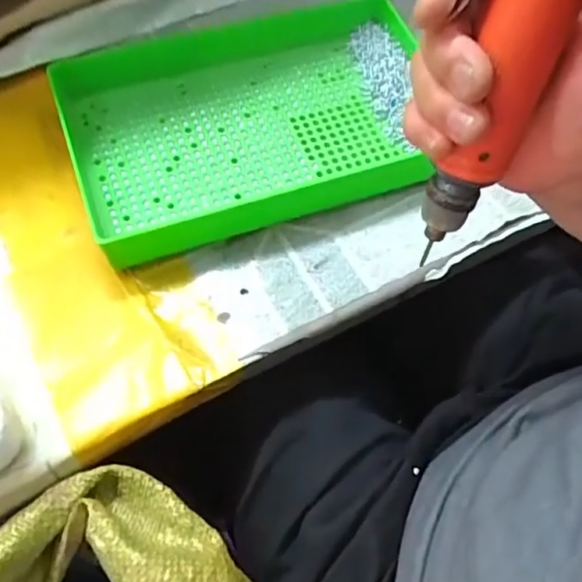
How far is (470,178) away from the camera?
25.8 centimetres

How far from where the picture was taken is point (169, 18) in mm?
472

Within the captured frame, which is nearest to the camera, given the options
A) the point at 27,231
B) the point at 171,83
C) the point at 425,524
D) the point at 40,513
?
the point at 40,513

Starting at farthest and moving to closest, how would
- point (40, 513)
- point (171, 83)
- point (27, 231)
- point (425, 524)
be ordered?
1. point (171, 83)
2. point (27, 231)
3. point (425, 524)
4. point (40, 513)

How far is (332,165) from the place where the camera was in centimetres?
39.2

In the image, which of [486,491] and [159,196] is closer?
[486,491]

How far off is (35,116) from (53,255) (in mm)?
103

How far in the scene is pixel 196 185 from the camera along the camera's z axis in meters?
0.38

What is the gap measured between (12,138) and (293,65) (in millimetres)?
197

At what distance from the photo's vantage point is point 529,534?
0.27 m

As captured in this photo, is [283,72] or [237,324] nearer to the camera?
[237,324]

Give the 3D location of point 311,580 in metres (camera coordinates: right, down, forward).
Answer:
(0.012, 0.174, 0.349)

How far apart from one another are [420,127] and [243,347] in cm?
15.7

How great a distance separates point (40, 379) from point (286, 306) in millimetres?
144

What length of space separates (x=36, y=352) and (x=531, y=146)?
281 millimetres

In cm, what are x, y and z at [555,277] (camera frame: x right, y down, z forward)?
(19.7, -1.0, 43.9)

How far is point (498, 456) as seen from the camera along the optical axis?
1.059 feet

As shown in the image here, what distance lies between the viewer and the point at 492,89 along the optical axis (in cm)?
22.9

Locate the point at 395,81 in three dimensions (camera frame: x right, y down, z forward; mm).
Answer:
(72, -142, 410)

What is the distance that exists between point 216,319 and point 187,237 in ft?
0.17

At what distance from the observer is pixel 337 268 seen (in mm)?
368

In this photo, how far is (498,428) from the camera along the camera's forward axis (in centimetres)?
35.3

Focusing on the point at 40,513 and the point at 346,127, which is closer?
the point at 40,513
